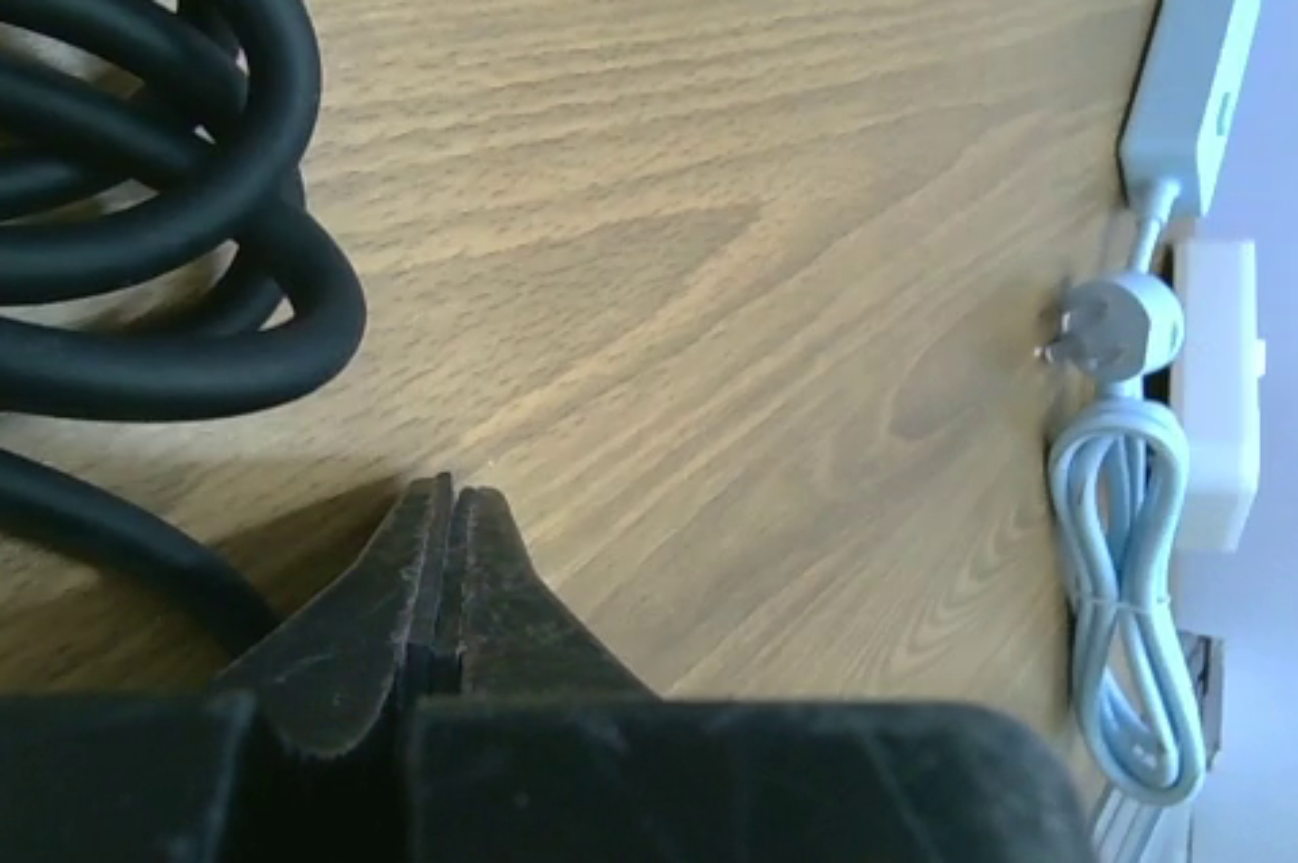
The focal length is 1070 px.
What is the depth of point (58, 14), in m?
0.098
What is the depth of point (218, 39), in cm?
11.0
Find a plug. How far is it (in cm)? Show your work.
Position in the image: (1120, 335)
Opposite edges: (1066, 304), (1179, 350)
Size in pixels = √((1179 − 1066)² + (350 − 304)²) = 122 px
Real size ≈ 3.9 cm
Depth = focal length × real size / size in pixels = 1070 × 3.9 / 122 = 34.2 cm
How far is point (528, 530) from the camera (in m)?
0.170
